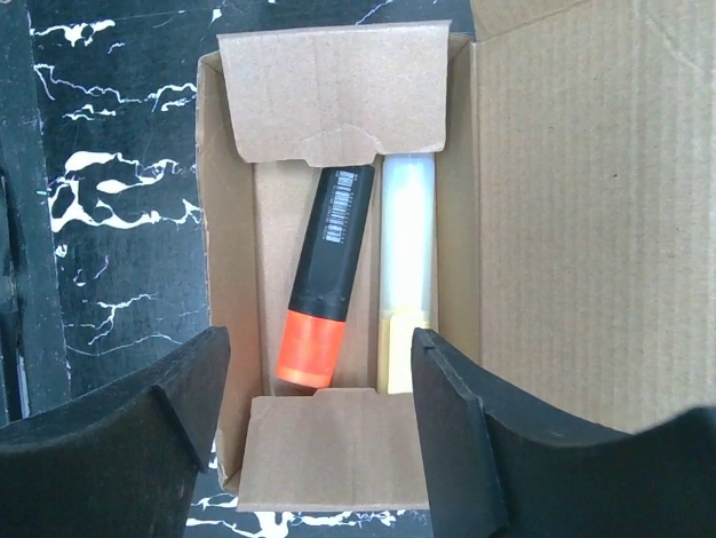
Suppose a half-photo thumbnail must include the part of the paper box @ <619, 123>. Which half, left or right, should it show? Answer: right
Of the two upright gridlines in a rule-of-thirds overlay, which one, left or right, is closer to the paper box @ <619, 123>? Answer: right
